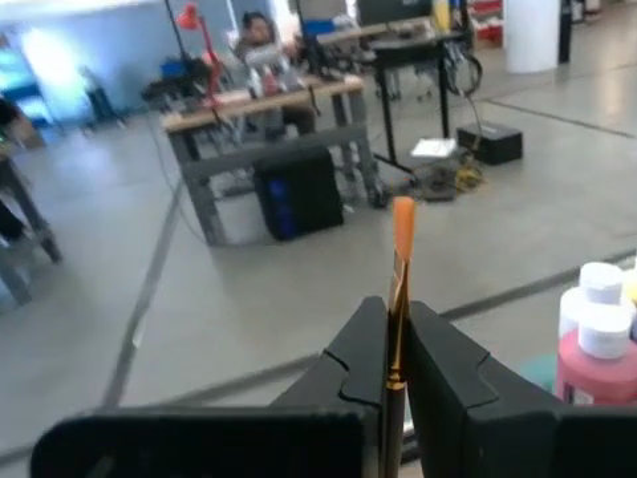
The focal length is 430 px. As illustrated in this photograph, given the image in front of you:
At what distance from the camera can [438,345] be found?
0.08 metres

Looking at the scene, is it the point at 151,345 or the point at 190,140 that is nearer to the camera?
the point at 151,345

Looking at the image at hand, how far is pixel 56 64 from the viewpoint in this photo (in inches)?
192.98

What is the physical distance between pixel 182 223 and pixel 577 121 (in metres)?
3.35

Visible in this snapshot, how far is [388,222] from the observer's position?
263.0 centimetres

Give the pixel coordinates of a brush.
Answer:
[396,299]

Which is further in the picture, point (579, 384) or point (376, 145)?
point (376, 145)

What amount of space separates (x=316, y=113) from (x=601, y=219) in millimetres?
1770

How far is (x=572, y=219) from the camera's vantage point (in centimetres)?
220.0

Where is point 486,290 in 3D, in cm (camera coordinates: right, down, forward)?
(74.6, 22.7, 184.9)

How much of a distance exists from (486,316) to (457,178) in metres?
1.46

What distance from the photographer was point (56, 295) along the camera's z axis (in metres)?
2.71

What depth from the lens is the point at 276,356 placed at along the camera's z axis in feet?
5.85

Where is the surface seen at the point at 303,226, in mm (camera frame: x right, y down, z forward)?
(-89, -78, 2686)

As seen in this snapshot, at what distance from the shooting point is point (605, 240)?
6.451ft

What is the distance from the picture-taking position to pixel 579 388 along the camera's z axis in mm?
254

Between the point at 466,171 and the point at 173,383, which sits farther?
the point at 466,171

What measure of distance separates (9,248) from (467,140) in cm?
319.4
